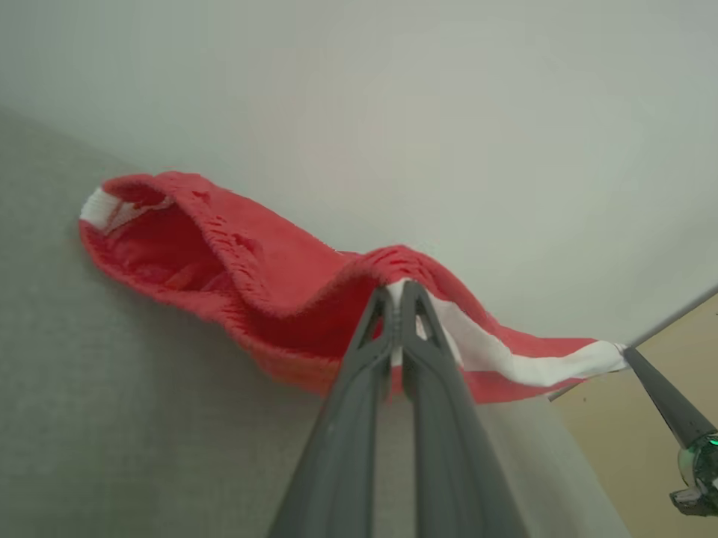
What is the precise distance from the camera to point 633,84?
0.45m

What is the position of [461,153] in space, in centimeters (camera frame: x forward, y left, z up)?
(50.7, -14.5, 16.4)

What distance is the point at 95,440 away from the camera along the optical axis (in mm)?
132

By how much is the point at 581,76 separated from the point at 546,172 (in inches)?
5.35

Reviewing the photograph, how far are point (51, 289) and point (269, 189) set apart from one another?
13.21 inches

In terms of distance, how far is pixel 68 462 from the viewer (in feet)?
0.40

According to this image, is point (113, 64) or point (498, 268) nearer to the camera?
point (113, 64)

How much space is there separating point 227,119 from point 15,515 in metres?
0.39

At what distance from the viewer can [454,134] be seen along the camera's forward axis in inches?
19.16

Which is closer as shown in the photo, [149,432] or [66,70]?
[149,432]

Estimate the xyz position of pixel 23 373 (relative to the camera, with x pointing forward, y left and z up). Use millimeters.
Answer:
(132, 118, -37)

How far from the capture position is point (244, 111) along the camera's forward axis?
1.357 ft

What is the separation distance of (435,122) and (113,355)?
0.44 meters

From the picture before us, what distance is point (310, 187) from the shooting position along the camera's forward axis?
1.604ft

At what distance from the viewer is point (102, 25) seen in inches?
13.41

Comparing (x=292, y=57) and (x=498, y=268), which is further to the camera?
(x=498, y=268)

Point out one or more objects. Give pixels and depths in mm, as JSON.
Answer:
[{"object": "pale wall", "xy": [511, 112], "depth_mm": 484}]

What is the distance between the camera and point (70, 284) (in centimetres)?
16.9
